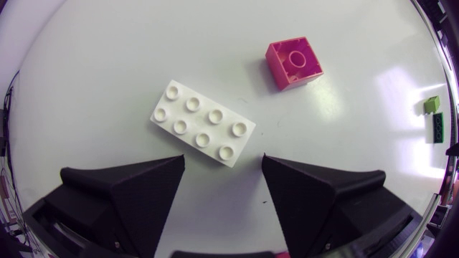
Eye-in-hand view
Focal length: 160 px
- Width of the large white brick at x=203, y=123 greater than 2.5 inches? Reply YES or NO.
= NO
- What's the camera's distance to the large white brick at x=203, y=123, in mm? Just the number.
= 100
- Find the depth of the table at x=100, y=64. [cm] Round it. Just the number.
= 13
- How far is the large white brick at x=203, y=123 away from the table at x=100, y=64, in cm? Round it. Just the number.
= 13
